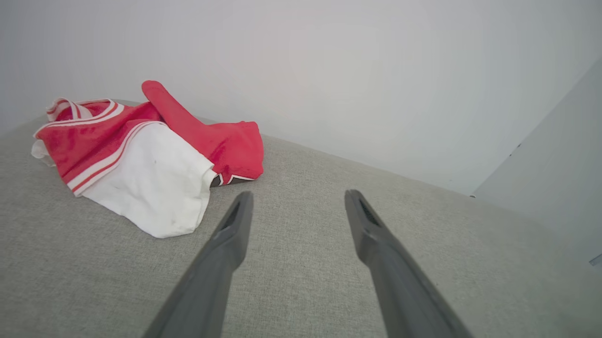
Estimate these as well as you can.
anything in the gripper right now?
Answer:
No, the gripper isn't holding anything.
Give me the range from the camera to the spot located at 145,150. Tell me briefly.
Answer:
That's 22.7 cm.
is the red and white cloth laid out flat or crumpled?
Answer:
It's crumpled and loosely bunched up.
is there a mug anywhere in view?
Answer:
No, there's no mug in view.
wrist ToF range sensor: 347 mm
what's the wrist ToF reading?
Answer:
The wrist ToF sensor reads 347 mm.
